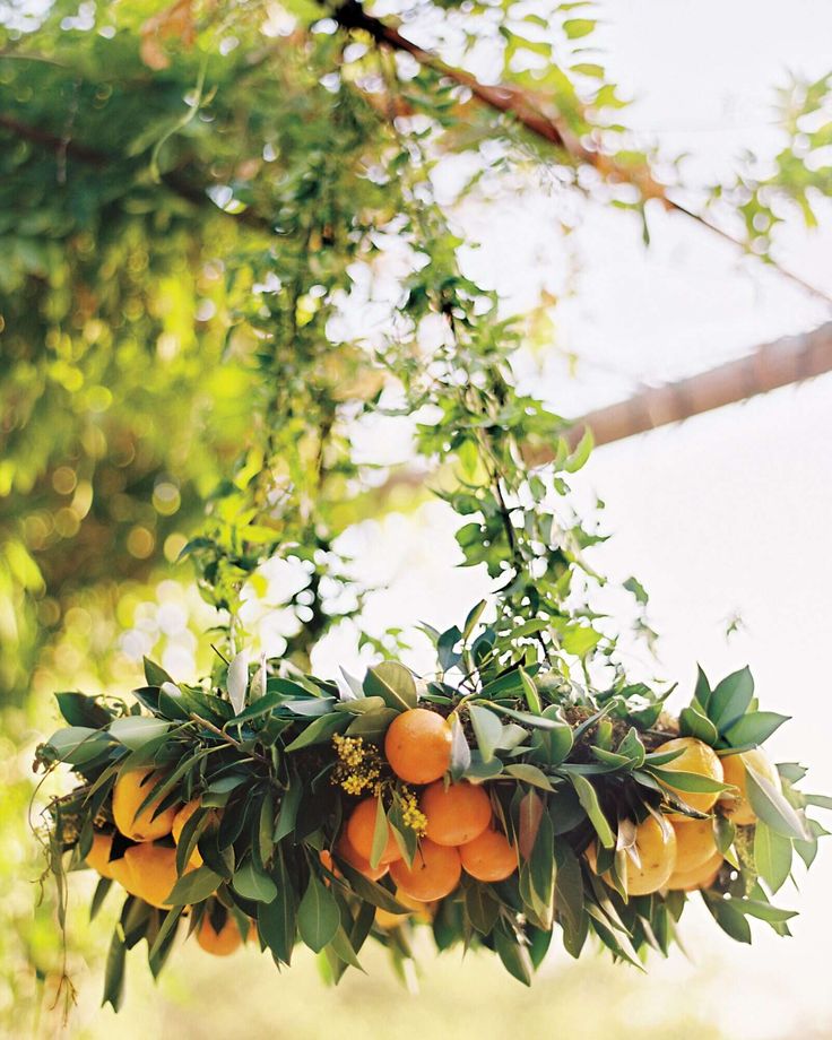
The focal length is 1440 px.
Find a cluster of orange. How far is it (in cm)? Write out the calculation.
Position in the image: (442, 821)
Edge pixels: (415, 708), (429, 913)
Apparent size = √((429 − 415)² + (913 − 708)²) = 205 px
Real size ≈ 17.5 cm
Distance = focal length × real size ÷ apparent size = 1440 × 17.5 ÷ 205 = 122.9 cm
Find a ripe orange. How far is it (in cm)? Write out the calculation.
Position in the image: (648, 856)
Edge pixels: (607, 881), (675, 834)
Apparent size = √((675 − 607)² + (881 − 834)²) = 83 px
Real size ≈ 6.9 cm
Distance = focal length × real size ÷ apparent size = 1440 × 6.9 ÷ 83 = 119.7 cm
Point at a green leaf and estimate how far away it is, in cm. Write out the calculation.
Position in the image: (318, 916)
Edge pixels: (313, 874), (319, 952)
Apparent size = √((319 − 313)² + (952 − 874)²) = 78 px
Real size ≈ 6.6 cm
Distance = focal length × real size ÷ apparent size = 1440 × 6.6 ÷ 78 = 121.8 cm
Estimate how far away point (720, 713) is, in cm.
130.0
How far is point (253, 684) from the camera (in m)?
1.275
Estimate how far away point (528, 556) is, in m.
1.496
